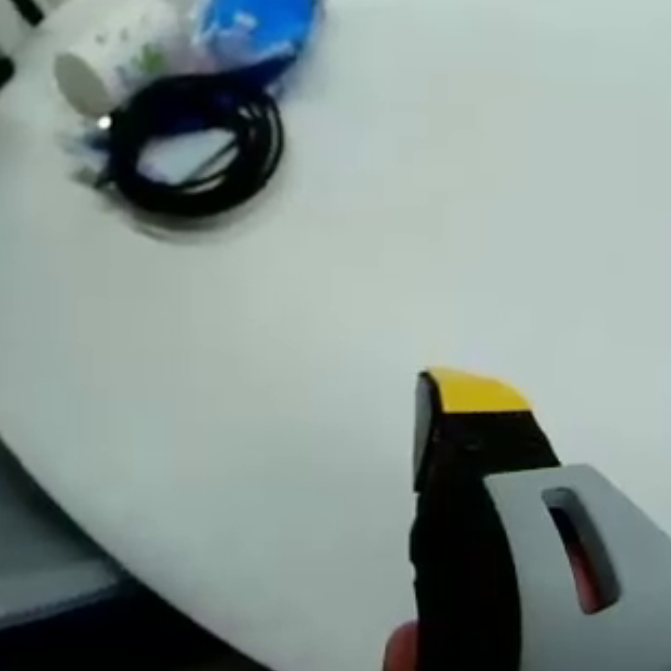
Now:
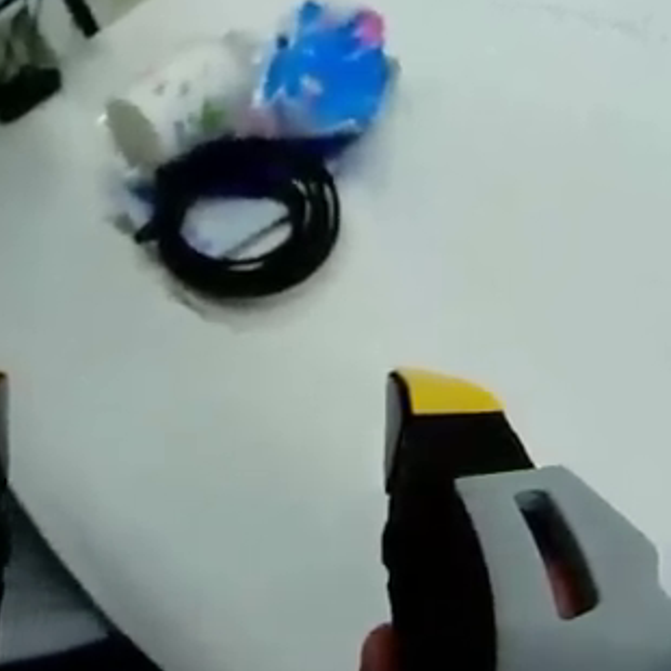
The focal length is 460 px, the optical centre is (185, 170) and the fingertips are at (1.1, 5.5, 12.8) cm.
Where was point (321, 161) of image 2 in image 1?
[261, 87]
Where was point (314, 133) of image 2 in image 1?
[250, 60]
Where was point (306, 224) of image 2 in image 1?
[251, 144]
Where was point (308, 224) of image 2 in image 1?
[253, 144]
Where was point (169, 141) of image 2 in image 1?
[115, 86]
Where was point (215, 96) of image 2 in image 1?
[154, 40]
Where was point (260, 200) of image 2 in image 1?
[208, 130]
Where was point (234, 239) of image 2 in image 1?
[187, 168]
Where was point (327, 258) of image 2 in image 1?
[274, 173]
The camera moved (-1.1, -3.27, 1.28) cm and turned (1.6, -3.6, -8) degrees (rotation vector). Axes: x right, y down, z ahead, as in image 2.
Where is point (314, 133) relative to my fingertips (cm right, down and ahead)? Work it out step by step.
Match in image 1: (250, 60)
Lens distortion: small
Without the rotation = (250, 60) rotated by (-1.6, 3.6, 8) degrees = (293, 84)
Disparity in y = 84 - 133 = -49 px
Pixels from centre = 84 - 170 = -86 px
Depth = (focal length * move down - pixels from centre * move ahead) / disparity = (460 * (-3.27) - (-86) * 1.28) / (-49) = (-1504.2 - (-110.08)) / (-49) = -1394.12 / (-49) = 28.5 cm
Right of the camera ~ 8.2 cm
Down from the camera ~ -2.4 cm
Offset = (right, down, depth) - fingertips = (8.2, -2.4, 28.5) - (1.1, 5.5, 12.8) = (7.1, -7.9, 15.7) cm
Between the fingers? no
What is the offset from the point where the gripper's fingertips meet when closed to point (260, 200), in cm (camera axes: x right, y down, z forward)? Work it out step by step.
Match in image 1: (208, 130)
Lens distortion: small
Without the rotation = (208, 130) rotated by (-1.6, 3.6, 8) degrees = (241, 148)
Disparity in y = 148 - 200 = -52 px
Pixels from centre = 148 - 170 = -22 px
Depth = (focal length * move down - pixels from centre * move ahead) / disparity = (460 * (-3.27) - (-22) * 1.28) / (-52) = (-1504.2 - (-28.16)) / (-52) = -1476.04 / (-52) = 28.4 cm
Right of the camera = (x - centre x) * depth / focal length = (260 - 185) * 28.4 / 460 = 4.6 cm
Down from the camera = (y - centre y) * depth / focal length = (200 - 170) * 28.4 / 460 = 1.9 cm
Offset = (right, down, depth) - fingertips = (4.6, 1.9, 28.4) - (1.1, 5.5, 12.8) = (3.5, -3.6, 15.6) cm
Between the fingers? no
